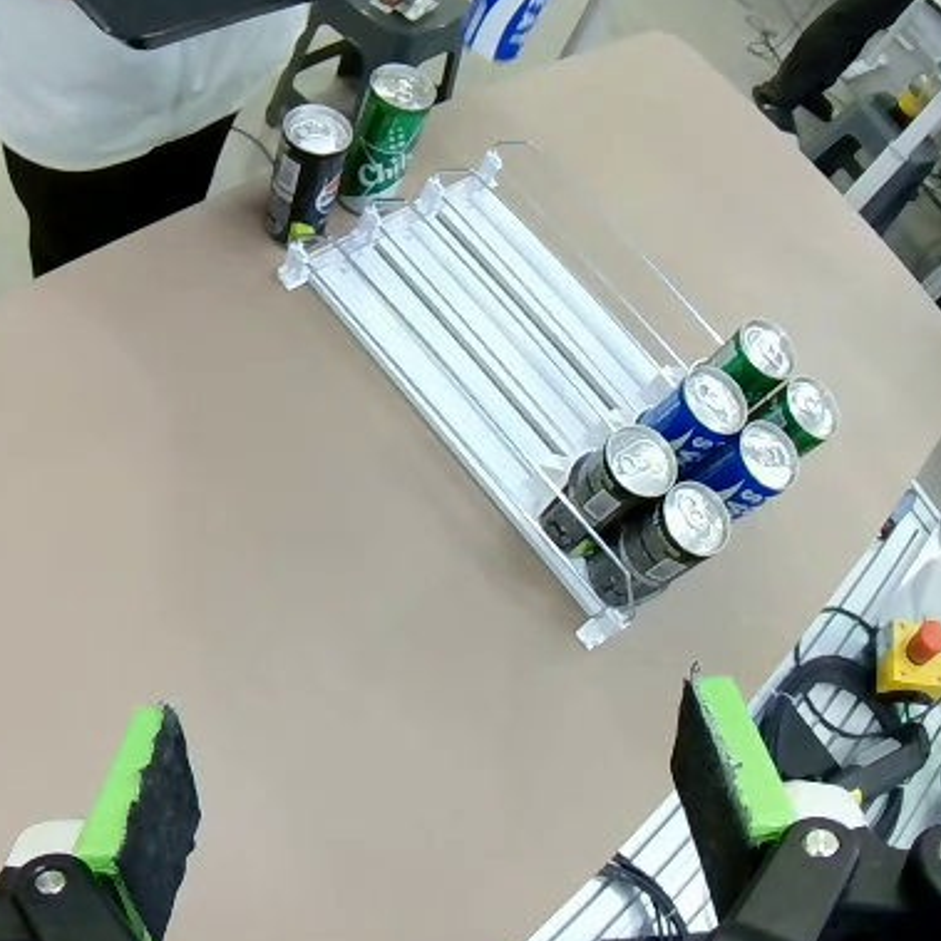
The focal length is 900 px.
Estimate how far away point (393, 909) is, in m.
0.53
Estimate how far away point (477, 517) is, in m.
0.66
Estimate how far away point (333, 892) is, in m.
0.52
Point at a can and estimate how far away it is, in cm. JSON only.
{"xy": [319, 135], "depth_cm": 63.4}
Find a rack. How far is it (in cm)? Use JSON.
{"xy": [468, 284], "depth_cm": 74.5}
